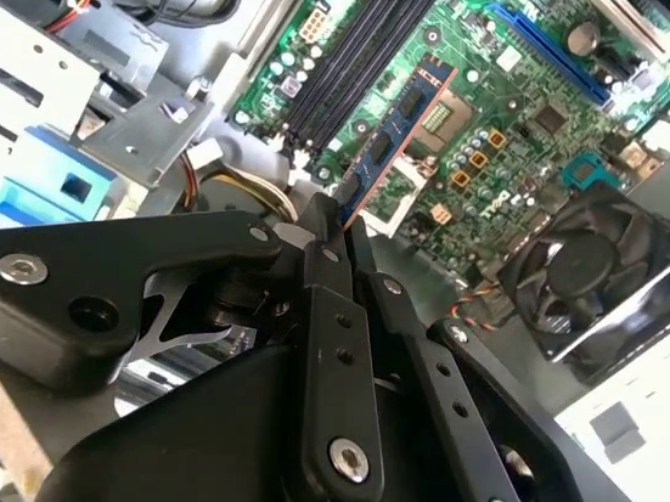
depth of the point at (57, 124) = 19 cm.
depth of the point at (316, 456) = 6 cm.
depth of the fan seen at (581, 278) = 29 cm.
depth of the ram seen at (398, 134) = 14 cm.
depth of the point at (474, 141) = 34 cm.
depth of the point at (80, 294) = 7 cm.
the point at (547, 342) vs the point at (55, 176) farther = The point at (547, 342).
